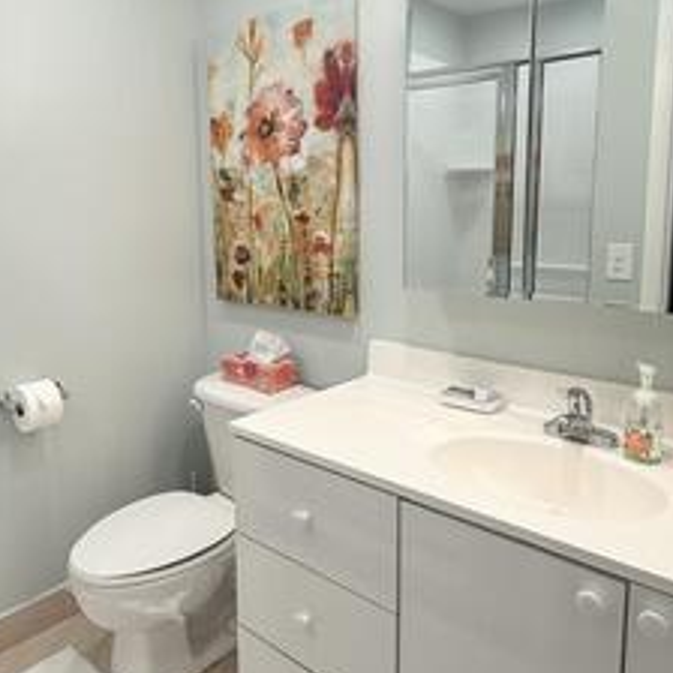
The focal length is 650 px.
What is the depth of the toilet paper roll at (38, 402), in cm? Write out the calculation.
Edge pixels: (38, 379), (38, 432)
Actual size: about 15.1 cm
Size in the image = 432 - 379 = 53 px
Depth = focal length * actual size / size in the image = 650 * 15.1 / 53 = 185.2 cm
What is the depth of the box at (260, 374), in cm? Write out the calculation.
Edge pixels: (221, 373), (300, 375)
Actual size: about 25.3 cm
Size in the image = sqrt((300 - 221)^2 + (375 - 373)^2) = 79 px
Depth = focal length * actual size / size in the image = 650 * 25.3 / 79 = 208.2 cm
